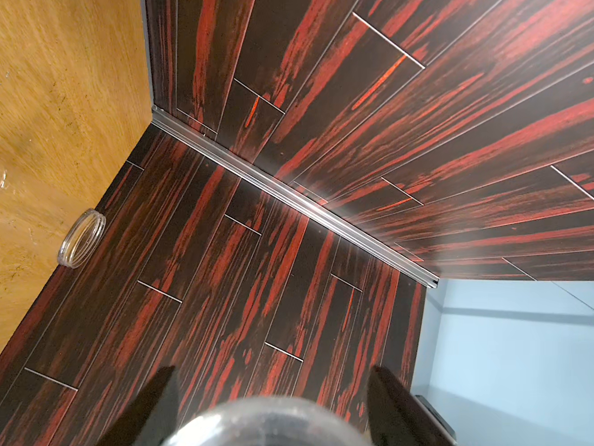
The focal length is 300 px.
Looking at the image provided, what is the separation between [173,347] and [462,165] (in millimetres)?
669

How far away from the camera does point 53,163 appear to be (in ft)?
1.279

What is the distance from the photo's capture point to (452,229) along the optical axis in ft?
2.272

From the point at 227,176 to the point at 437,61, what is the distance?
562 mm

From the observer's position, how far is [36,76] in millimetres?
284

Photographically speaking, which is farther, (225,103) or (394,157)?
(225,103)

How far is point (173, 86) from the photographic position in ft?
2.030

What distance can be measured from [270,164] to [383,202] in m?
0.286

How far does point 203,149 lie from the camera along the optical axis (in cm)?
77.6

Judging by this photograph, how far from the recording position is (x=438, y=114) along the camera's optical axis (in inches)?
17.27

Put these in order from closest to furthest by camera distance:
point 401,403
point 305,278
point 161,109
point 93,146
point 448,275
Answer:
point 401,403
point 93,146
point 161,109
point 305,278
point 448,275

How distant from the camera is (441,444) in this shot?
7.0cm

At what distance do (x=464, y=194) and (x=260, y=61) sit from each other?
415 mm

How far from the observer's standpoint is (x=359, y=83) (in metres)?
0.439

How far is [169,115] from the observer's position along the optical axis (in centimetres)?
73.0

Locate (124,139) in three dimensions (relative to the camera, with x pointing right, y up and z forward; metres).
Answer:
(-0.360, 0.164, 0.590)

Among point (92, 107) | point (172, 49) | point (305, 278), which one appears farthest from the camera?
point (305, 278)

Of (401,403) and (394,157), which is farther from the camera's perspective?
(394,157)

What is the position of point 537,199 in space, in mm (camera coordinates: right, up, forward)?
(374, 36, 513)

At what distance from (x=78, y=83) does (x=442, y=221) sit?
2.260ft

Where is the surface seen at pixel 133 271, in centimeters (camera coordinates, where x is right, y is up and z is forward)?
(-37.9, -10.5, 66.6)

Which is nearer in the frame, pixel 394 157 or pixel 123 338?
pixel 394 157

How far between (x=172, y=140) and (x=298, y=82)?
17.12 inches
